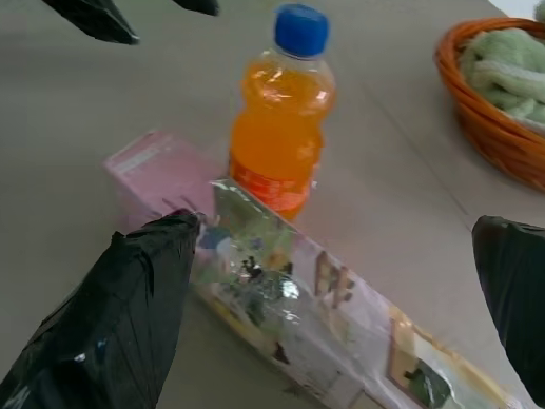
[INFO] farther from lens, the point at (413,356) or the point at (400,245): The point at (400,245).
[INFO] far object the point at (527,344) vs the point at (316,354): The point at (316,354).
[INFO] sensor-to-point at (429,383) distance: 20.1 centimeters.
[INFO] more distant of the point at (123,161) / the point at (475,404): The point at (123,161).
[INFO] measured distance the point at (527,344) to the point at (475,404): 14.9 centimeters.
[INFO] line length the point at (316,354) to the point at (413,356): 4.9 centimeters.
